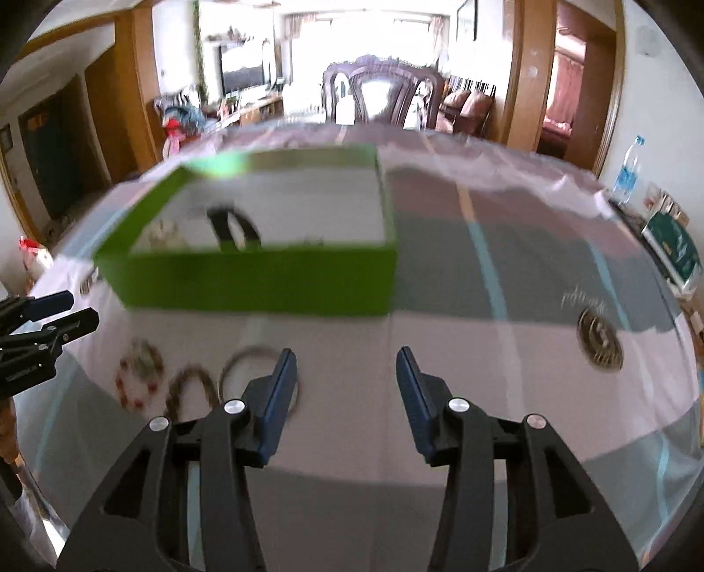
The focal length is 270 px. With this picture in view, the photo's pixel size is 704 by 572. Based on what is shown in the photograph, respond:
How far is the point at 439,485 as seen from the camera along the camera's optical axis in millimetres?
126

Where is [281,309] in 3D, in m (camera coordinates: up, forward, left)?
(-0.018, 0.207, 0.052)

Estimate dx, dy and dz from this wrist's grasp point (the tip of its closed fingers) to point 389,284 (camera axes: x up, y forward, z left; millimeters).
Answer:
(37, 55, -27)

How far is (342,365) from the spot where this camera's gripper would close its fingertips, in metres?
0.06

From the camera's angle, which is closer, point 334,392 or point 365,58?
point 334,392

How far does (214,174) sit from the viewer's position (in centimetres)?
32.0

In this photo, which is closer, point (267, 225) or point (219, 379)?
point (219, 379)

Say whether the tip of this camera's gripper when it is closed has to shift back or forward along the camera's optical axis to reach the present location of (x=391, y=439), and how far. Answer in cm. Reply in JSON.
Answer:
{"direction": "forward", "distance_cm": 2.1}

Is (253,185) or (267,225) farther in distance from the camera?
(253,185)

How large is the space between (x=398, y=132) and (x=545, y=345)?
59.9cm

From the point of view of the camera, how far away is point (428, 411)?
0.233 ft

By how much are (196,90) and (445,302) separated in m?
4.10

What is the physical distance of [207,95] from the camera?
2721 mm

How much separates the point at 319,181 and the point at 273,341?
221mm

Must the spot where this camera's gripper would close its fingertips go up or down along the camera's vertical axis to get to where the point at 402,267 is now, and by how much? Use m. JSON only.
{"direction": "up", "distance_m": 0.054}

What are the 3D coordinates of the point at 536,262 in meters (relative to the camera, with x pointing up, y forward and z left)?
(0.028, 0.261, -0.221)

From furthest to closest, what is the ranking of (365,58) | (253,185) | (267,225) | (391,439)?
(365,58), (253,185), (267,225), (391,439)

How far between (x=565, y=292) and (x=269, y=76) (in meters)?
5.79

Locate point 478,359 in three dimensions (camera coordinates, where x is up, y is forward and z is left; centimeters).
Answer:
(-5.7, 18.8, -10.2)

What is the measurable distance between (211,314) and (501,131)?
2.35m

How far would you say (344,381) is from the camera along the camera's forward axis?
0.590 ft

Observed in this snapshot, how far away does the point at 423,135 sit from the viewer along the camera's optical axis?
1.932 feet

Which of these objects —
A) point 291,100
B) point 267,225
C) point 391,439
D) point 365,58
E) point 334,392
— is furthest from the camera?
point 291,100

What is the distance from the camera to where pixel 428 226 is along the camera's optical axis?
0.30 m

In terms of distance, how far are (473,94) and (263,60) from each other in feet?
13.05

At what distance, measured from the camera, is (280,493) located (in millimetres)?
124

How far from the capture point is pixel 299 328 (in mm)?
209
